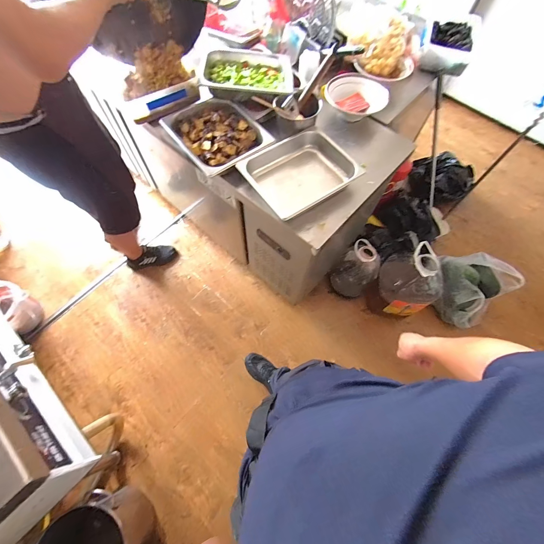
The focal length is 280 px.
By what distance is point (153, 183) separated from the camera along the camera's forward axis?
64.02 inches

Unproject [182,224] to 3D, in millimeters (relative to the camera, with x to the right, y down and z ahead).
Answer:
(-576, -306, 1809)

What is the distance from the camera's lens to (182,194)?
159.0cm

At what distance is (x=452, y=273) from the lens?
4.916ft

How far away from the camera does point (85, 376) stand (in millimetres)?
1401

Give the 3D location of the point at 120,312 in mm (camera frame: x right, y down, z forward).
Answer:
(-834, 226, 1541)

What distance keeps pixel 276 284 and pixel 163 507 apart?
1.07 meters

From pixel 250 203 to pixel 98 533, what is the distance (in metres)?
1.47

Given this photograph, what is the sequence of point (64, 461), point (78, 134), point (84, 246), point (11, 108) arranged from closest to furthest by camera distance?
point (11, 108), point (64, 461), point (78, 134), point (84, 246)

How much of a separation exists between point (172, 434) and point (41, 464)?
0.71 metres

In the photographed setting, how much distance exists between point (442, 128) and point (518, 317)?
63.50 inches

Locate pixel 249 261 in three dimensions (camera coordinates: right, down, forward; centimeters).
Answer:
(-11.2, -5.2, 141.5)

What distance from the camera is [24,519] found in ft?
2.66

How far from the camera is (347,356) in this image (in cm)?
155.2

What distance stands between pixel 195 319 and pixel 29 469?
943 mm

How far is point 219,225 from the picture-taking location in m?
1.57

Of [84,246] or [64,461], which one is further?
[84,246]

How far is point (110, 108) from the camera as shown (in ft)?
4.33

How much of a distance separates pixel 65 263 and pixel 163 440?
3.854ft

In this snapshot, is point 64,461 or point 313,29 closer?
point 64,461

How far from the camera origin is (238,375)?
1426mm

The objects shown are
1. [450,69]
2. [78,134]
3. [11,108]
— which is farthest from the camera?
[450,69]

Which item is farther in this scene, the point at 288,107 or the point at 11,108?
the point at 288,107
